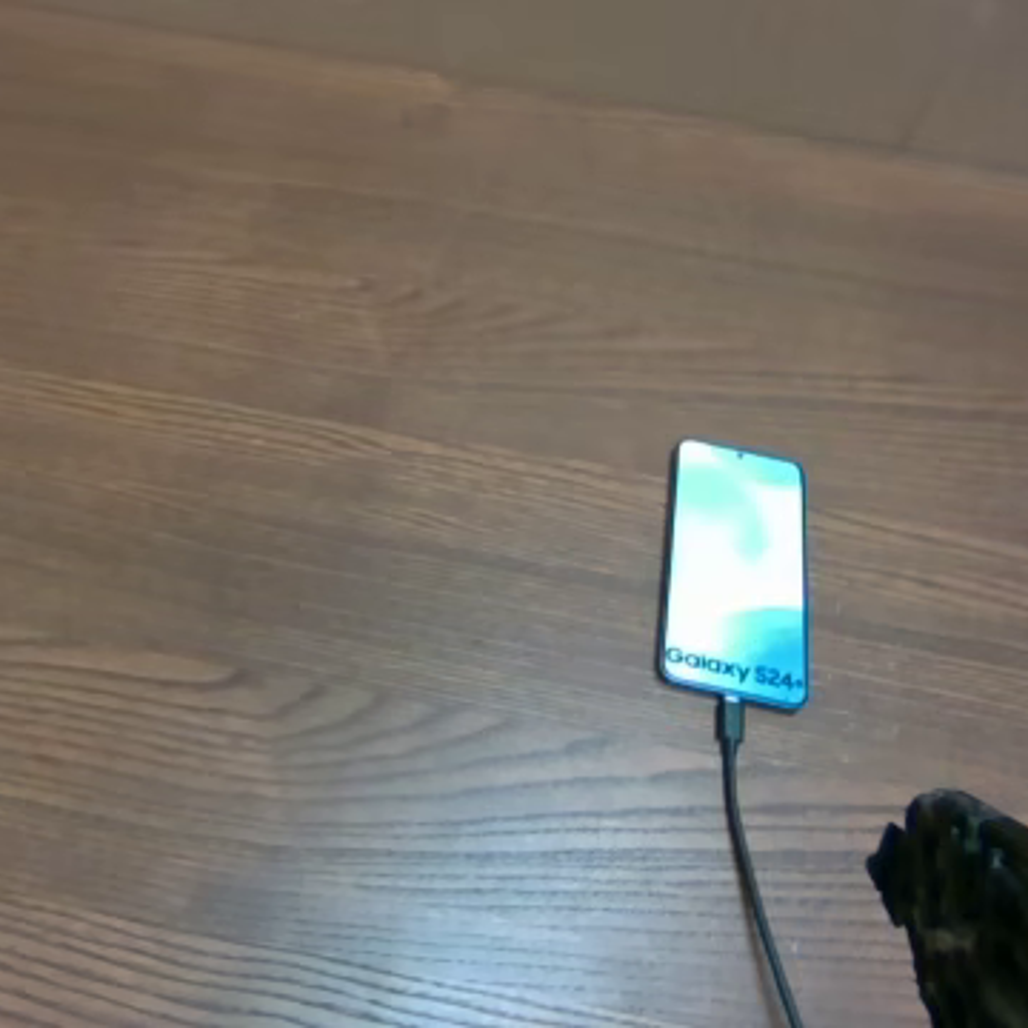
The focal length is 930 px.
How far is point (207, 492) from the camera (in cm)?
50.9
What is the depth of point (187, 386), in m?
0.547
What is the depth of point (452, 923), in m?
0.399
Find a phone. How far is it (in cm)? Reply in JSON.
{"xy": [738, 612], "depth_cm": 48.5}
